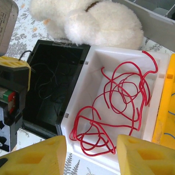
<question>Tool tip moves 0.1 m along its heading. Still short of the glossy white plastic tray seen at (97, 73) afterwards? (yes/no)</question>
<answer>yes</answer>
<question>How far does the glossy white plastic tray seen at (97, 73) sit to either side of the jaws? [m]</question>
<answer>0.016 right</answer>
